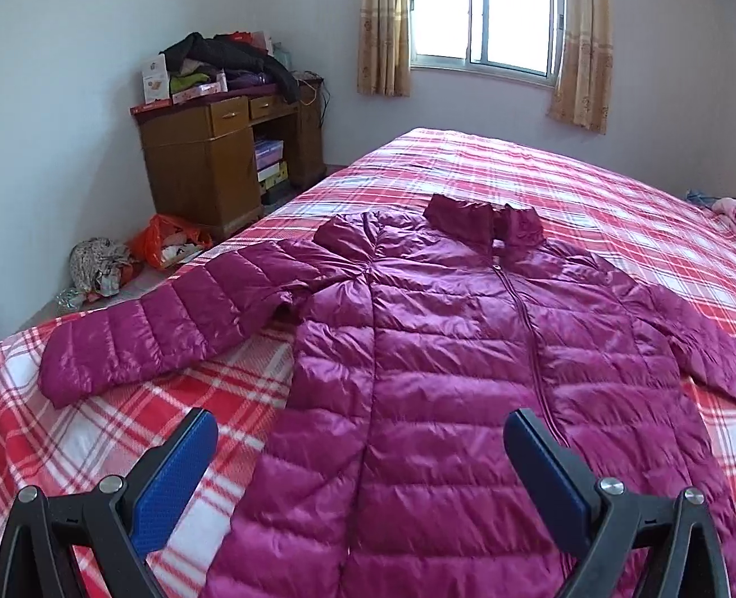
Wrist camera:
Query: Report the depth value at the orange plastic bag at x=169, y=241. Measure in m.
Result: It's about 1.452 m away.
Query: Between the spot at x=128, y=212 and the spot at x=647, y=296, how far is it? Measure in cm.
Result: My estimate is 206.5 cm.
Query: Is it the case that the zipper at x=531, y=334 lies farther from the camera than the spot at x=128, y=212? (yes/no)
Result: no
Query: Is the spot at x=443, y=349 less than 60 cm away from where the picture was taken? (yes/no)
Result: yes
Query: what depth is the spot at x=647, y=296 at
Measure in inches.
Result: About 13.4 in from the camera.
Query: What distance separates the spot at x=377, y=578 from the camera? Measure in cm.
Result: It's roughly 14.6 cm from the lens.
